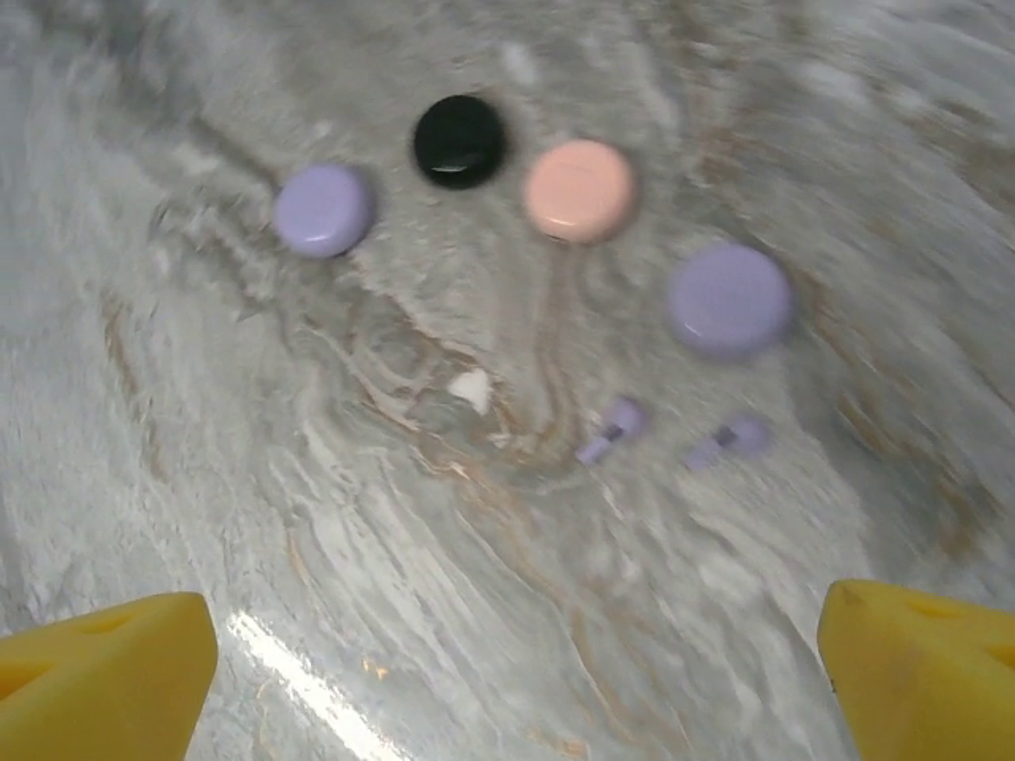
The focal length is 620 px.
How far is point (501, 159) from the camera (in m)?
0.312
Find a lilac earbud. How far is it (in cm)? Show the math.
Location: (625, 420)
Endpoints: (581, 462), (638, 405)
Apparent span = √((638 − 581)² + (462 − 405)²) = 81 px
True span ≈ 3.4 cm
Distance = focal length × true span ÷ apparent span = 620 × 3.4 ÷ 81 = 26.0 cm
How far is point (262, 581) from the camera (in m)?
0.282
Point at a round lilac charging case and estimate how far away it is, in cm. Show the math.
Location: (731, 294)
Endpoints: (668, 302), (792, 302)
Apparent span = 792 − 668 = 124 px
True span ≈ 4.8 cm
Distance = focal length × true span ÷ apparent span = 620 × 4.8 ÷ 124 = 24.0 cm
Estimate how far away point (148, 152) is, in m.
0.369
